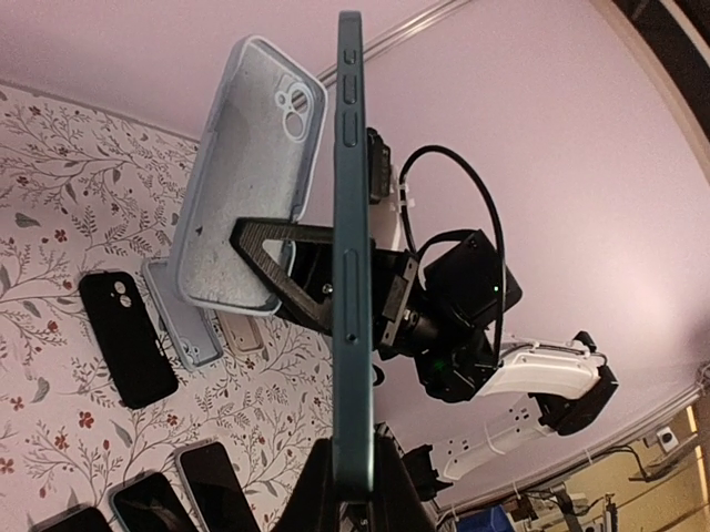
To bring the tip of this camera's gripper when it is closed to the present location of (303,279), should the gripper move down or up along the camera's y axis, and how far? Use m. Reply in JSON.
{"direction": "up", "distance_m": 0.040}

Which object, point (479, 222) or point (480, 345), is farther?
point (479, 222)

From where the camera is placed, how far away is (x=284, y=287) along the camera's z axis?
8.08 inches

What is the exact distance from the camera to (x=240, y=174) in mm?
184

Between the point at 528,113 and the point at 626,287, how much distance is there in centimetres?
41.5

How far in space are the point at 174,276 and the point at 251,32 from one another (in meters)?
0.565

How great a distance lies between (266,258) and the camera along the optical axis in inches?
7.81

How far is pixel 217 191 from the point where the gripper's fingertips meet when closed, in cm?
13.3

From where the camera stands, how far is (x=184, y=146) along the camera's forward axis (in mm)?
665

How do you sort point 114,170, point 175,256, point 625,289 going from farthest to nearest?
point 625,289, point 114,170, point 175,256

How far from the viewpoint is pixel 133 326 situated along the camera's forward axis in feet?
1.214

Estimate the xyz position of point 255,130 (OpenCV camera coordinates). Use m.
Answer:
(-0.051, -0.069, 0.189)

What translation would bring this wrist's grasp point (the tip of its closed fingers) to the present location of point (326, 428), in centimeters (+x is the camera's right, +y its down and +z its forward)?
(-4.2, 23.4, 50.9)

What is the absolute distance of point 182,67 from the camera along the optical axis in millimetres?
534

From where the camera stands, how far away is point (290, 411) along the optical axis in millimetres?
545

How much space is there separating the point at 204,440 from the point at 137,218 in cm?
30.4

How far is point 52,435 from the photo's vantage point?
0.740ft

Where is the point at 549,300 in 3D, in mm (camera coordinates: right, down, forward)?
(401, 81, 693)

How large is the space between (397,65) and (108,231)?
2.188 ft

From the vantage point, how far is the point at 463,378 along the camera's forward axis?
30.8cm

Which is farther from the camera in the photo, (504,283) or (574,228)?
(574,228)

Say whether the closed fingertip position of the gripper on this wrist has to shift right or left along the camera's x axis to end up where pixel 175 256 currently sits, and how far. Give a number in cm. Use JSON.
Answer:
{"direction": "left", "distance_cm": 7.8}

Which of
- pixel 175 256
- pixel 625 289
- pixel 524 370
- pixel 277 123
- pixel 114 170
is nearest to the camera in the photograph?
pixel 175 256

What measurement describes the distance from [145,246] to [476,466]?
57.3 centimetres

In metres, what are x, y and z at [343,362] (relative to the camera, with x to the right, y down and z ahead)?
(-0.002, 0.020, 0.073)

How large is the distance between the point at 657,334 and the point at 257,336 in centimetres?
80.5
